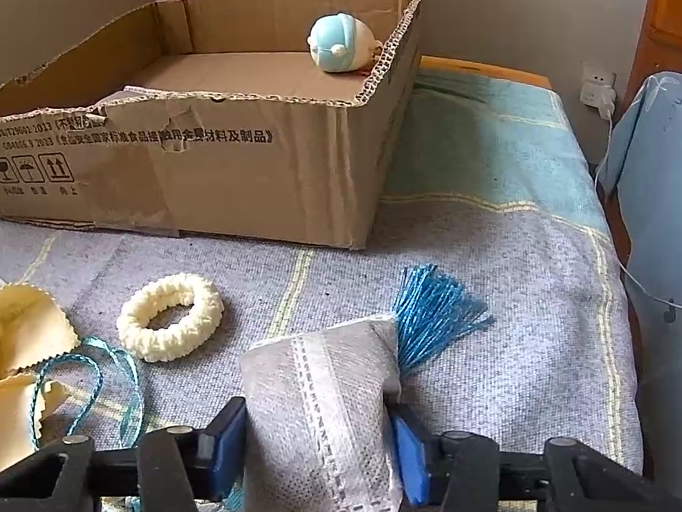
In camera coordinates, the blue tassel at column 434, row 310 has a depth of 20 cm.
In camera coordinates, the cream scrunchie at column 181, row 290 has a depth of 21 cm.
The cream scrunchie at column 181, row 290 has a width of 5 cm.
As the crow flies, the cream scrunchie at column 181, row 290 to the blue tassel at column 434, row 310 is 11 cm.
